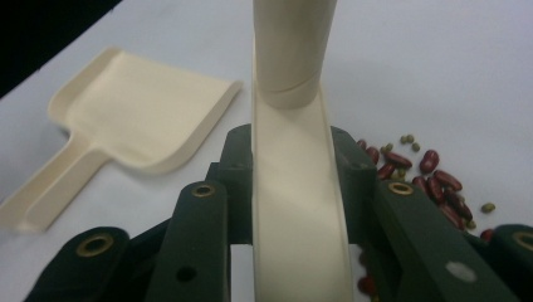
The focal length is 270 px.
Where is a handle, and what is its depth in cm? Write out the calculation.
Position in the image: (32, 208)
Edges: (36, 173), (67, 204)
Span in the image = sqrt((67 - 36)^2 + (204 - 173)^2) = 44 px
True span ≈ 3.3 cm
Distance from the camera = focal length * true span / span in the image = 270 * 3.3 / 44 = 20.2 cm
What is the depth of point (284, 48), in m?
0.07
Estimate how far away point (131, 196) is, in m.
0.20
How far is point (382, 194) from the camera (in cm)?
7.0
